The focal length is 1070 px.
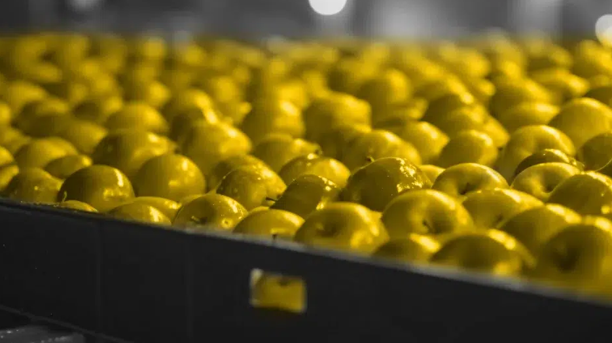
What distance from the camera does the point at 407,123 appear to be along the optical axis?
1859mm

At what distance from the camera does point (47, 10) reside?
204 inches

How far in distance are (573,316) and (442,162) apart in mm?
908

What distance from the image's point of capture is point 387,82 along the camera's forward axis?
2348 millimetres

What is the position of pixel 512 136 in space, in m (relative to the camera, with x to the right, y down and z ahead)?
(0.32, -0.05, 1.68)

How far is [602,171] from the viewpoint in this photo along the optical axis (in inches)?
56.8

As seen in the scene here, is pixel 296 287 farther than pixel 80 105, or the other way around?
pixel 80 105

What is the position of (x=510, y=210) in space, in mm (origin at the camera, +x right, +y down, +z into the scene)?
(242, 46, 1273)

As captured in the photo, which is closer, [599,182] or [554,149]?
[599,182]

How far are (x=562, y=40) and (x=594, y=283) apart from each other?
2772 millimetres

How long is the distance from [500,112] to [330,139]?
0.37 m

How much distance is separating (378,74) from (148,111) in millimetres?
691

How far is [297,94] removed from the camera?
244 centimetres

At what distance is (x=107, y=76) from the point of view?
280cm

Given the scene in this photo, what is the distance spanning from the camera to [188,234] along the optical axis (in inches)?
42.3

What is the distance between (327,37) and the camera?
4.58 metres

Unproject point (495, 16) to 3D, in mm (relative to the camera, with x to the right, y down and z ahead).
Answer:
(806, -660, 4544)

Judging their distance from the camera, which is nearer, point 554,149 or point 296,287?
point 296,287

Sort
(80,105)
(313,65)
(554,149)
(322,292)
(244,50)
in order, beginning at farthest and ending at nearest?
(244,50)
(313,65)
(80,105)
(554,149)
(322,292)

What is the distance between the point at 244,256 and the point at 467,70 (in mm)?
1727

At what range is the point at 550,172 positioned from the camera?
1421 mm

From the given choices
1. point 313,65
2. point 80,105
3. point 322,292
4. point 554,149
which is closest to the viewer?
point 322,292

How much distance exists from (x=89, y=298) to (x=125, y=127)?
0.93 m
